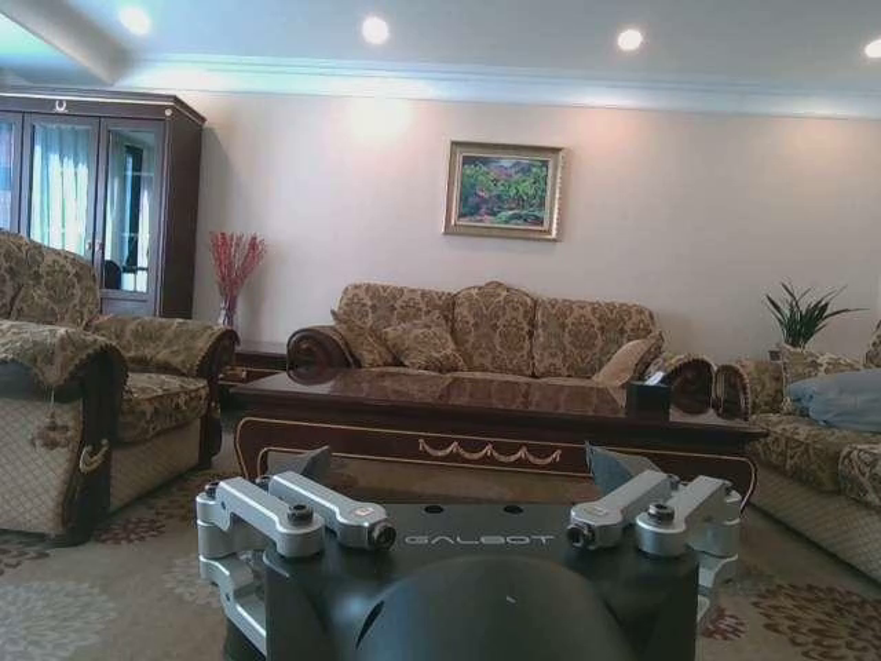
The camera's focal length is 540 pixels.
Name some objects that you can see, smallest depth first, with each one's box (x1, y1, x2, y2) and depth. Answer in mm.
floral carpet: [0, 460, 881, 661]; 1412 mm
brown floral sofa: [0, 231, 237, 543]; 1667 mm
black tissue box: [625, 381, 670, 420]; 1858 mm
brown floral sofa: [714, 325, 881, 581]; 1880 mm
patterned cushion: [117, 373, 208, 443]; 1896 mm
patterned cushion: [750, 415, 878, 492]; 1942 mm
blue pillow: [786, 369, 881, 432]; 2033 mm
patterned cushion: [10, 241, 99, 328]; 2268 mm
patterned cushion: [593, 330, 664, 387]; 2980 mm
dark wooden side table: [219, 340, 286, 408]; 3014 mm
patterned cushion: [332, 310, 399, 368]; 3078 mm
patterned cushion: [381, 315, 465, 372]; 3255 mm
patterned cushion: [534, 299, 655, 377]; 3389 mm
green potted plant: [765, 282, 864, 361]; 3396 mm
brown floral sofa: [288, 282, 714, 406]; 3464 mm
patterned cushion: [452, 282, 535, 376]; 3472 mm
patterned cushion: [337, 284, 453, 330]; 3504 mm
dark wooden cabinet: [0, 88, 204, 318]; 3514 mm
framed landscape painting: [445, 142, 563, 241]; 3736 mm

